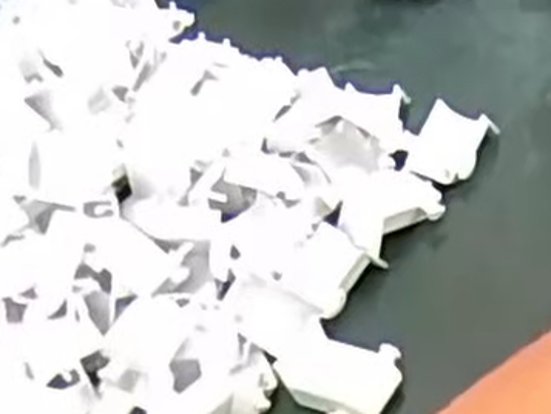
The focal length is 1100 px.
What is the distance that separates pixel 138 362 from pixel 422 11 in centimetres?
20.5

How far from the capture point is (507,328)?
367mm

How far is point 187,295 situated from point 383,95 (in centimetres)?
10.9

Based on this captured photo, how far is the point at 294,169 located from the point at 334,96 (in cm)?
3.4

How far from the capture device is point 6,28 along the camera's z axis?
44.0 cm

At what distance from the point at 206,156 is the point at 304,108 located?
50 mm

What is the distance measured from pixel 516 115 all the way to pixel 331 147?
0.072 metres

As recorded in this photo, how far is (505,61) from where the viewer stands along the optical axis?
0.424 metres

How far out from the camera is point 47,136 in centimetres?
38.9

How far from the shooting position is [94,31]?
464 millimetres

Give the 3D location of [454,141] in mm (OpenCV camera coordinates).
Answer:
(64, -23, 390)

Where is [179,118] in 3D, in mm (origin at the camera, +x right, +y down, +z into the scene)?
(-33, -32, 400)

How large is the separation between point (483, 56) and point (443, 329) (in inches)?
4.79

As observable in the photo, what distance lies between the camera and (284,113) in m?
0.422

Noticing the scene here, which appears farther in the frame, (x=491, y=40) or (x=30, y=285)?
(x=491, y=40)

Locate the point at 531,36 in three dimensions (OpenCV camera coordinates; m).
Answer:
(0.103, -0.069, 0.434)

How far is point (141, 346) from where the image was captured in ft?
1.133

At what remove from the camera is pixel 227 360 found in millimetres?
347

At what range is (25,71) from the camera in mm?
429
